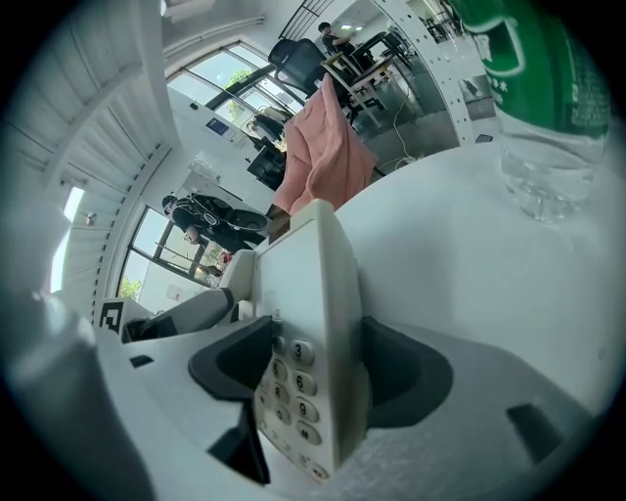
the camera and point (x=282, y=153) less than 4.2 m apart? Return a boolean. true
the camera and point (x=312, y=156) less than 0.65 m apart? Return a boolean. false
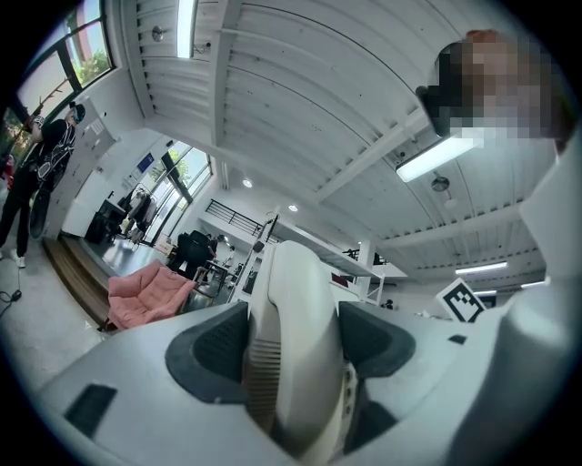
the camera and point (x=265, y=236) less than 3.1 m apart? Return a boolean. true
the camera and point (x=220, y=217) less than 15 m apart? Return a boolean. true
